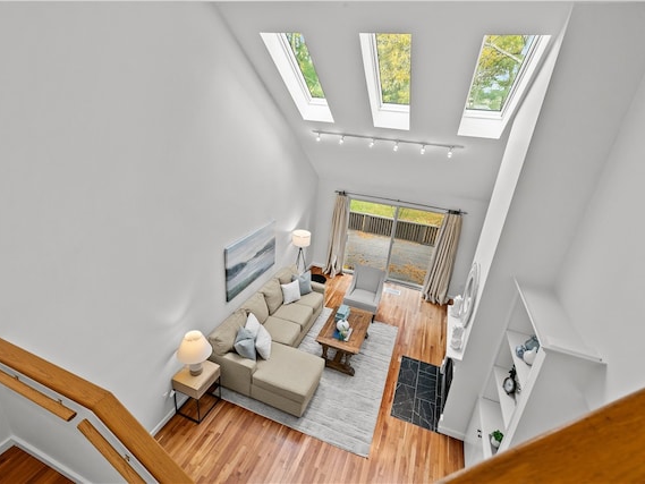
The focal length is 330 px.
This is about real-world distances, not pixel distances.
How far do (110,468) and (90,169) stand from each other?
1851 millimetres

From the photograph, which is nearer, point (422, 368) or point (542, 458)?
point (542, 458)

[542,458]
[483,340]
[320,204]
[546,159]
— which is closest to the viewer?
[542,458]

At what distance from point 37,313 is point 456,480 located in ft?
8.55

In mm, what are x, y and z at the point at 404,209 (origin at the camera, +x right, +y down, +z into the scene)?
(1628, -656, 6513)

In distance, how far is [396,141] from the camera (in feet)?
14.9

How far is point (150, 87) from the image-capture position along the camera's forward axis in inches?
99.2

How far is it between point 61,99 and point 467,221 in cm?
589

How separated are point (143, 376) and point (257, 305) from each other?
1.78m

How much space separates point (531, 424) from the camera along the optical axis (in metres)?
2.15

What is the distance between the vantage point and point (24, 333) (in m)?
1.99

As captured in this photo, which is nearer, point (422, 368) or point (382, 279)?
point (422, 368)

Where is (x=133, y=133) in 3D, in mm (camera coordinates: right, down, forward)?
(-1442, -829, 2459)

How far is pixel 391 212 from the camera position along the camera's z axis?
6.69m

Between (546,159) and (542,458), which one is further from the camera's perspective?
(546,159)

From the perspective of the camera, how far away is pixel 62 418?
1.21 metres

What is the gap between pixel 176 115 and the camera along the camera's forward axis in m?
2.81

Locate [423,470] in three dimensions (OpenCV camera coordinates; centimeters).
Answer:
(100, 228, 325)

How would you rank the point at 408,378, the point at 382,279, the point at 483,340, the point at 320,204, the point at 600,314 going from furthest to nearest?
the point at 320,204 > the point at 382,279 > the point at 408,378 > the point at 483,340 > the point at 600,314

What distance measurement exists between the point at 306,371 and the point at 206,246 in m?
1.86

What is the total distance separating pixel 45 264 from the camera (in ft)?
6.72

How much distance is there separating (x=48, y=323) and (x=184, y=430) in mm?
1960

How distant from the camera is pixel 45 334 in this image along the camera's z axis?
83.5 inches
